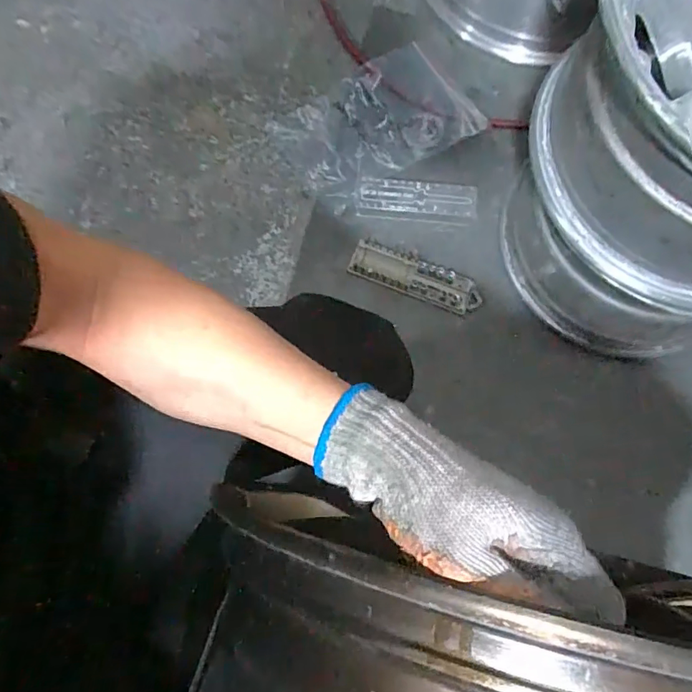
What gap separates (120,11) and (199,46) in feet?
0.514

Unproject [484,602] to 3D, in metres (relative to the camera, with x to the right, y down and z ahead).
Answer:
(0.057, 0.105, 0.187)

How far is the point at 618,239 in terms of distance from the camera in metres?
0.495

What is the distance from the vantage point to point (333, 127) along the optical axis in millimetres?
837

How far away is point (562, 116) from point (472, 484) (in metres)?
0.494

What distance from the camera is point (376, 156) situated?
788 millimetres

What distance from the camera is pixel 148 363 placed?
295 mm

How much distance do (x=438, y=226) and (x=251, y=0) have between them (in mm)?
692

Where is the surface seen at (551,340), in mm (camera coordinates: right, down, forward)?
(311, -7, 696)

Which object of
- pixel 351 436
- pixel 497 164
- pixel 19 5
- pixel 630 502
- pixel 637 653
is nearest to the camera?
pixel 637 653

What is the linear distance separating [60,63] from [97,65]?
7.9 centimetres

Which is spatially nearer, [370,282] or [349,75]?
[370,282]

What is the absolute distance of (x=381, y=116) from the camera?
0.809 meters

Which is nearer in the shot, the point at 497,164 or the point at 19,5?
the point at 497,164

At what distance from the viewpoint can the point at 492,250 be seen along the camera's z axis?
2.406ft

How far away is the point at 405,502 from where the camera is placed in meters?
0.221

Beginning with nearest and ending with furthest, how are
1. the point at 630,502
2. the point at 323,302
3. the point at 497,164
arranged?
the point at 323,302
the point at 630,502
the point at 497,164

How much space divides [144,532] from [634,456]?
25.53 inches

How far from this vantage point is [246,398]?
10.96 inches

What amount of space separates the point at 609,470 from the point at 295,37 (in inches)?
35.87

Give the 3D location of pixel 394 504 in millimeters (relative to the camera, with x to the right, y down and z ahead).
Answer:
(24, 76, 224)

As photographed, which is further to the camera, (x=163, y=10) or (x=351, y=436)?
(x=163, y=10)

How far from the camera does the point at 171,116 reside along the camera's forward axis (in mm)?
855
